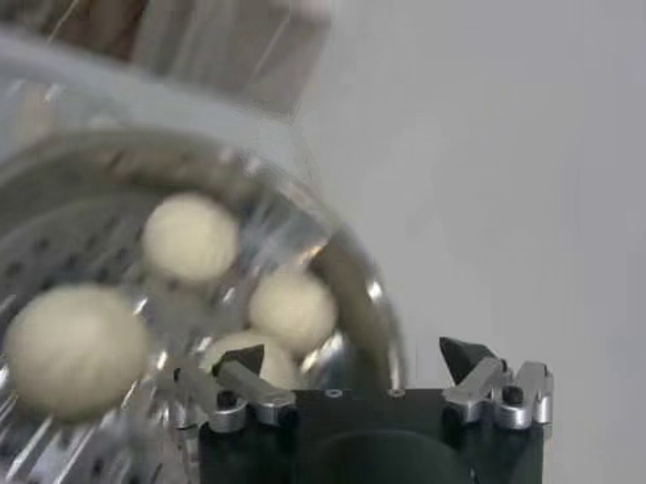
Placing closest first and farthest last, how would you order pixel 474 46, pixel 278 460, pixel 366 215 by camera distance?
1. pixel 278 460
2. pixel 474 46
3. pixel 366 215

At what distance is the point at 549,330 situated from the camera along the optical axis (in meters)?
0.442

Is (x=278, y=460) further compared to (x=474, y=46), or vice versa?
(x=474, y=46)

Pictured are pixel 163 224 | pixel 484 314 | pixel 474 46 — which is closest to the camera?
pixel 163 224

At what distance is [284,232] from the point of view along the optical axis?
410 millimetres

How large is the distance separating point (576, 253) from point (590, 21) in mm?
245

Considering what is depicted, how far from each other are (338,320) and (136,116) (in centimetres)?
48.2

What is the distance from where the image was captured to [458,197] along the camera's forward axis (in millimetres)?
558

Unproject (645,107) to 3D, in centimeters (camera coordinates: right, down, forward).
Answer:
(30.4, -12.7, 39.8)

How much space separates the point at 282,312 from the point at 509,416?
0.230 metres

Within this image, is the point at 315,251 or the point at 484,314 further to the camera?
the point at 484,314

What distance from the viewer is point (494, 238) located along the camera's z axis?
0.510 meters

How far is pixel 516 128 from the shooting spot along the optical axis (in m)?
0.502

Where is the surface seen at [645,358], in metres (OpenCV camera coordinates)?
(0.283, 0.102, 0.368)

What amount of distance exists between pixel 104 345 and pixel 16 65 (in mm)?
544

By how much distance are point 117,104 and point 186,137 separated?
0.377 m

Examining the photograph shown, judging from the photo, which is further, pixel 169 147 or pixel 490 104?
pixel 490 104

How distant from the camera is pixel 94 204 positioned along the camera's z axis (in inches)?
13.71

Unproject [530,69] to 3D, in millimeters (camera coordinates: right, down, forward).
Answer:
(240, -200, 495)

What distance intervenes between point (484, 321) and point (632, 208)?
0.637 ft

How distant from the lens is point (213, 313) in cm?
35.5

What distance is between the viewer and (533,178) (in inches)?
18.86

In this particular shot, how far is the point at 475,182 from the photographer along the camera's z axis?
0.538m
